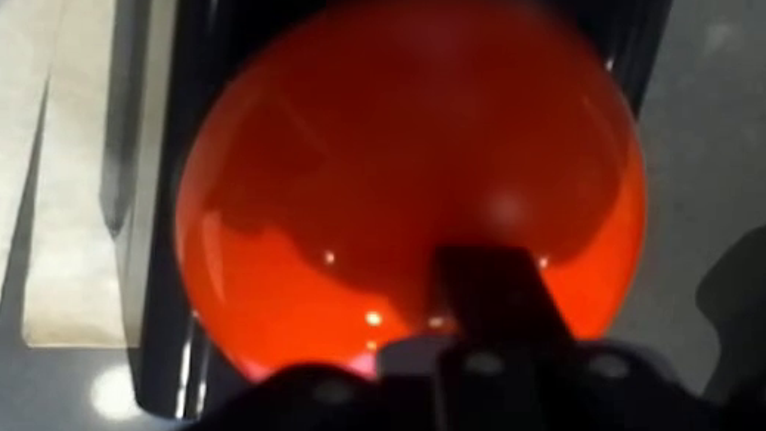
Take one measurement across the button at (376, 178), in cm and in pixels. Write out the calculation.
True size ≈ 8.1 cm
Opposite edges: (173, 211), (638, 137)
Apparent size = √((638 - 173)² + (211 - 137)²) = 471 px
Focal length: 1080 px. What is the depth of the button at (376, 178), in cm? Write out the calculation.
Depth = focal length · true size / apparent size = 1080 · 8.1 / 471 = 18.6 cm
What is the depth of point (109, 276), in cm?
29.1
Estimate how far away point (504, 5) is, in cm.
18.4
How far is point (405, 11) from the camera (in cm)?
17.8
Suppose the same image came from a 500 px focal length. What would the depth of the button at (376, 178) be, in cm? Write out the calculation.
Depth = focal length · true size / apparent size = 500 · 8.1 / 471 = 8.6 cm
